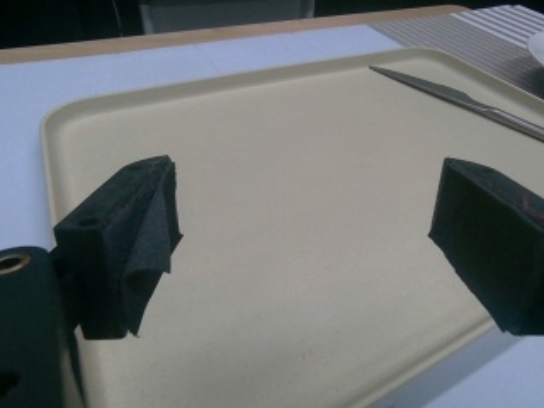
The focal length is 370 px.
Of the two, the knife at 504,119 and the tray at 284,221, the farther is the knife.
The distance between the camera and the spot at 335,121 comes out to 33.8cm.
The distance from the camera to the spot at 345,359 is 18.7cm.
The depth at the spot at 466,376 is 18.1cm.
The distance from the camera to the spot at 463,55 is 47.6cm.
The spot at 466,376 and the tray at 284,221 sit about 13.6cm from each other.
